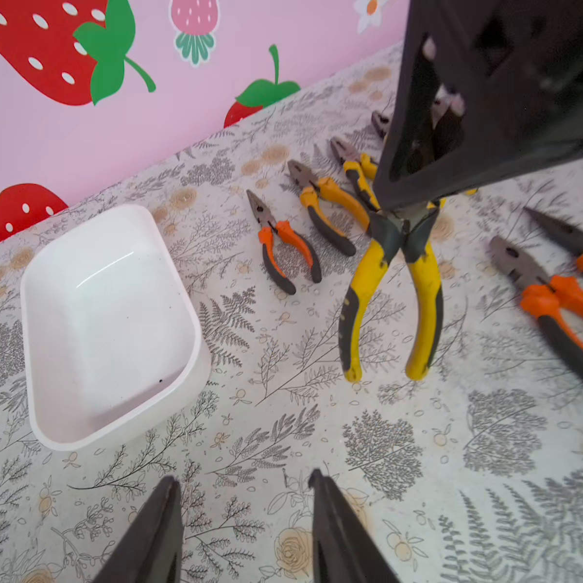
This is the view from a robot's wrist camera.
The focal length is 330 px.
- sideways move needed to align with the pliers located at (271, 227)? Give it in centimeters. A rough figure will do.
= right: 2
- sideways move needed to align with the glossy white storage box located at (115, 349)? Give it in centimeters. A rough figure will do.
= left: 15
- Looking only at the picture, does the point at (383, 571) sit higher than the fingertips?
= no
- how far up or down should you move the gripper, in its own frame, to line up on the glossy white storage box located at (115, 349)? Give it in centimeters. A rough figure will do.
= down: 11
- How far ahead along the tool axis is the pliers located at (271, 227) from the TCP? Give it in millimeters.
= 305
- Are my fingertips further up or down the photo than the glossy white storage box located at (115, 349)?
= down
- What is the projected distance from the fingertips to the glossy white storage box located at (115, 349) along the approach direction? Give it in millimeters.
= 233
